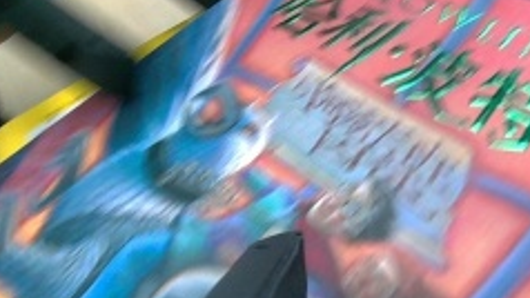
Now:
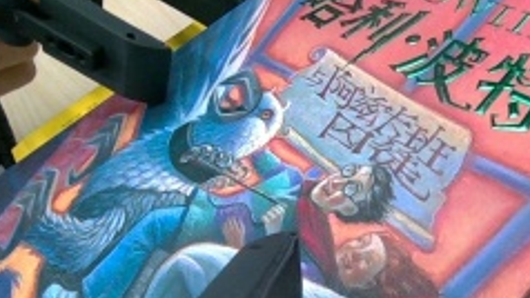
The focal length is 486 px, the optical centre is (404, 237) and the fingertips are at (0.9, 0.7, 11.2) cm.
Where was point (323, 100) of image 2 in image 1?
[309, 115]
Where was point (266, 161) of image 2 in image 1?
[254, 180]
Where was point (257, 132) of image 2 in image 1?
[240, 149]
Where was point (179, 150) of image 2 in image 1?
[155, 170]
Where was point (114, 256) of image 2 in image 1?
[95, 291]
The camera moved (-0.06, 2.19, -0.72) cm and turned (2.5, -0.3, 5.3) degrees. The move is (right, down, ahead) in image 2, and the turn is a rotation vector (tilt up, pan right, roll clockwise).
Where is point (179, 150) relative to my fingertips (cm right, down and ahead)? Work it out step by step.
Match in image 1: (155, 170)
Lens distortion: small
Without the rotation = (155, 170) rotated by (-2.5, 0.3, -5.3) degrees = (155, 215)
Shift in y = 215 - 150 = 65 px
Pixels from centre = 215 - 237 = -22 px
Depth = (focal length * move down - pixels from centre * move ahead) / shift = (486 * 2.19 - (-22) * (-0.72)) / 65 = (1064.34 - 15.84) / 65 = 1048.5 / 65 = 16.1 cm
Right of the camera = (x - centre x) * depth / focal length = (179 - 404) * 16.1 / 486 = -7.5 cm
Down from the camera = (y - centre y) * depth / focal length = (150 - 237) * 16.1 / 486 = -2.9 cm
Offset = (right, down, depth) - fingertips = (-7.5, -2.9, 16.1) - (0.9, 0.7, 11.2) = (-8.4, -3.6, 4.9) cm
Between the fingers? no
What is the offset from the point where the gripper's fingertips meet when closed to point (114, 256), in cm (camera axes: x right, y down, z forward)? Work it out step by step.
Match in image 1: (95, 291)
Lens distortion: small
Without the rotation = (95, 291) rotated by (-2.5, 0.3, -5.3) degrees = (104, 341)
Shift in y = 341 - 256 = 85 px
Pixels from centre = 341 - 237 = 104 px
Depth = (focal length * move down - pixels from centre * move ahead) / shift = (486 * 2.19 - 104 * (-0.72)) / 85 = (1064.34 - (-74.88)) / 85 = 1139.22 / 85 = 13.4 cm
Right of the camera = (x - centre x) * depth / focal length = (114 - 404) * 13.4 / 486 = -8.0 cm
Down from the camera = (y - centre y) * depth / focal length = (256 - 237) * 13.4 / 486 = 0.5 cm
Offset = (right, down, depth) - fingertips = (-8.0, 0.5, 13.4) - (0.9, 0.7, 11.2) = (-8.9, -0.2, 2.2) cm
Between the fingers? no
